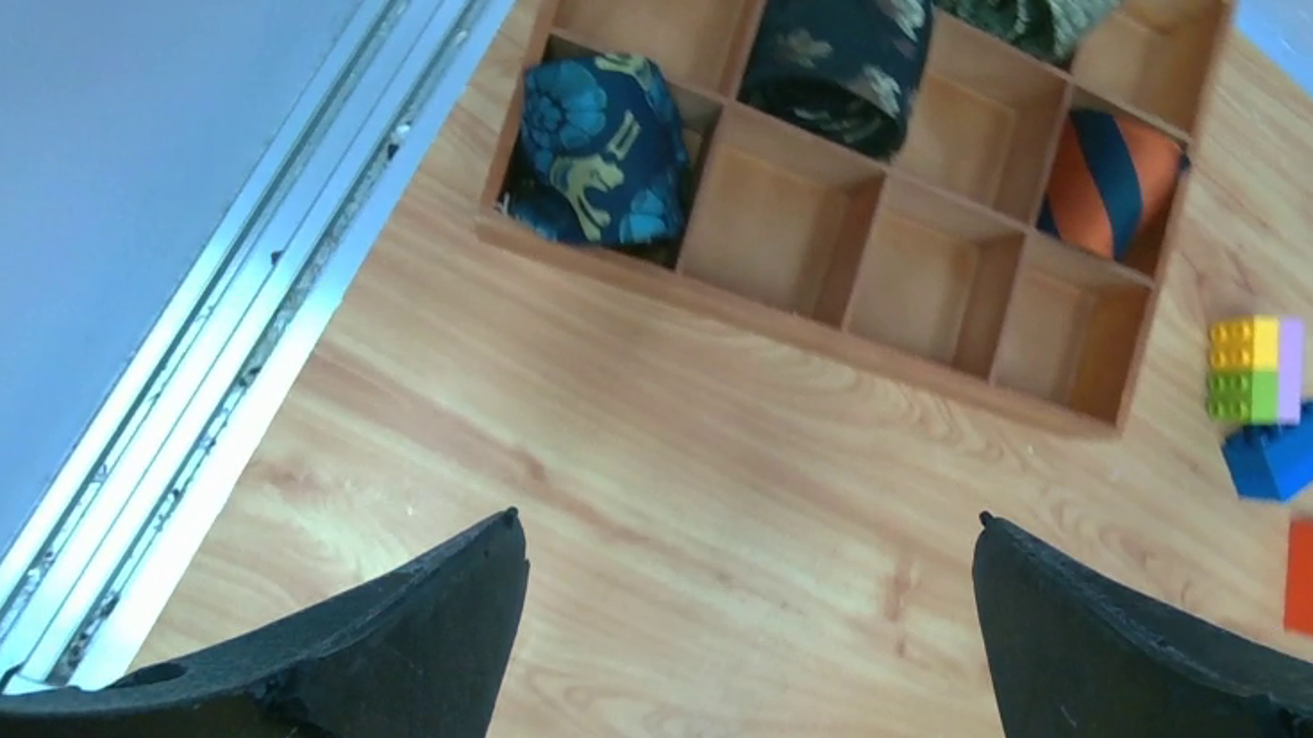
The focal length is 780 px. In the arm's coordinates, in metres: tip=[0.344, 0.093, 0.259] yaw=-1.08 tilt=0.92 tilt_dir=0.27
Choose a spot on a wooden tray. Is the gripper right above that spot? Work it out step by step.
Wooden tray: pixel (972, 277)
Spot straight below the gripper: (611, 468)
Gap right in the image ≈ 0.196 m
Gap up in the image ≈ 0.107 m
Image right, in the arm's axes = (cos(yaw), sin(yaw)) = (cos(-1.08), sin(-1.08)) = (0.471, -0.882)
Image up, in the arm's axes = (-sin(yaw), cos(yaw)) = (0.882, 0.471)
Move = gap right × image right + gap up × image up = 0.196 × (0.471, -0.882) + 0.107 × (0.882, 0.471) = (0.187, -0.122) m
New position = tip + move = (0.344, 0.093) + (0.187, -0.122) = (0.531, -0.029) m
Length of the move = √(0.187² + (-0.122)²) = 0.223 m
Lined up (within 0.02 m)? 0.223 ≥ 0.02, so no
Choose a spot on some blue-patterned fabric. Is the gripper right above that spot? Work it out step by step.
Blue-patterned fabric: pixel (602, 147)
Spot straight below the gripper: (611, 468)
Gap right in the image ≈ -0.015 m
Gap up in the image ≈ 0.129 m
Image right, in the arm's axes = (cos(yaw), sin(yaw)) = (cos(-1.08), sin(-1.08)) = (0.471, -0.882)
Image up, in the arm's axes = (-sin(yaw), cos(yaw)) = (0.882, 0.471)
Move = gap right × image right + gap up × image up = -0.015 × (0.471, -0.882) + 0.129 × (0.882, 0.471) = (0.107, 0.074) m
New position = tip + move = (0.344, 0.093) + (0.107, 0.074) = (0.451, 0.167) m
Length of the move = √(0.107² + 0.074²) = 0.130 m
Lined up (within 0.02 m)? 0.130 ≥ 0.02, so no
